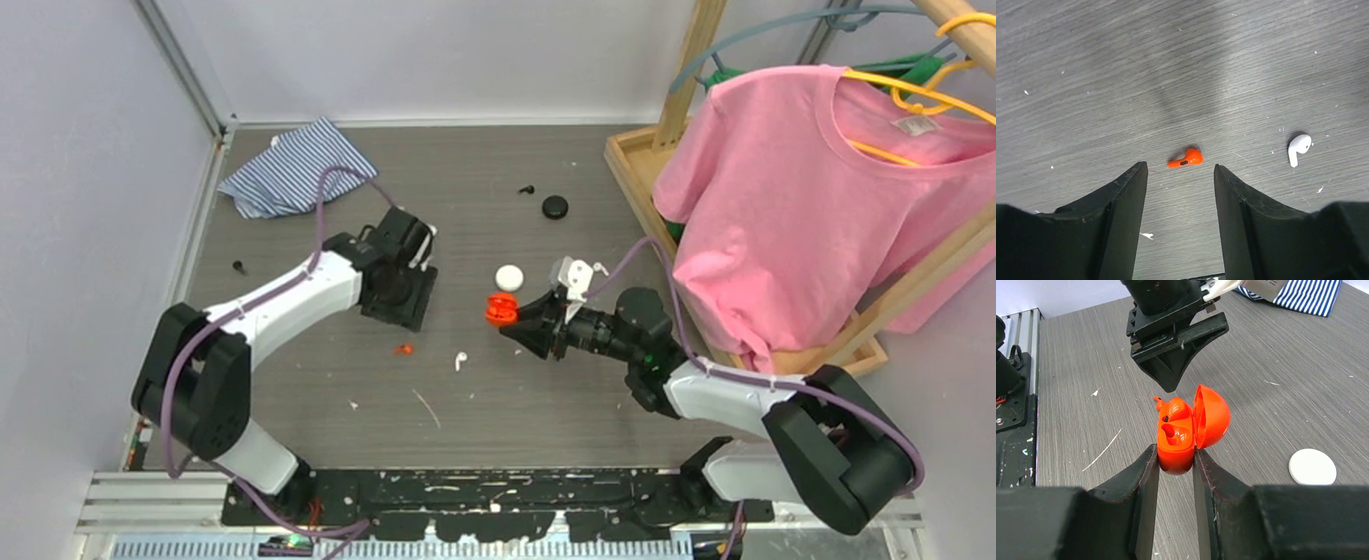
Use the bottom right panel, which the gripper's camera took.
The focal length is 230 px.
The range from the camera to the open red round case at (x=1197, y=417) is 5 in.
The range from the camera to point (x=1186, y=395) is 14 in.
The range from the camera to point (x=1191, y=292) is 8 in.
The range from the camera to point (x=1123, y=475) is 4 in.
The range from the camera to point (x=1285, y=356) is 16 in.
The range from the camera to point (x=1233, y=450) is 12 in.
